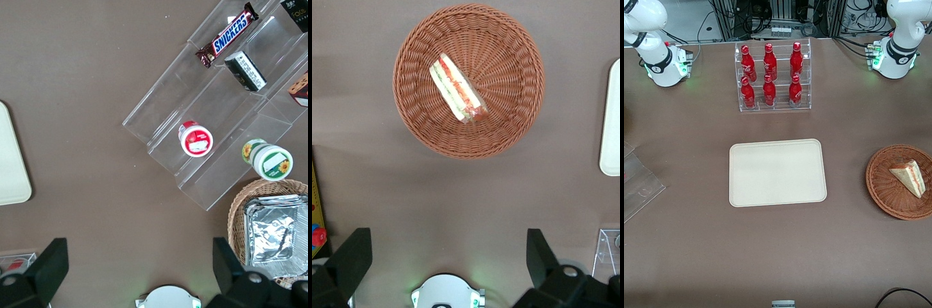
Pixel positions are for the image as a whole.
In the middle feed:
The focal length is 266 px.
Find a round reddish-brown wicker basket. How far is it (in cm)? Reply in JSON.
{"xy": [510, 117], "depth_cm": 56.4}
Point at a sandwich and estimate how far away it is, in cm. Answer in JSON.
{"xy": [459, 90], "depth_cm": 46.7}
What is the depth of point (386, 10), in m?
0.52
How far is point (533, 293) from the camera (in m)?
0.09
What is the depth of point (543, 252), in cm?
12.0
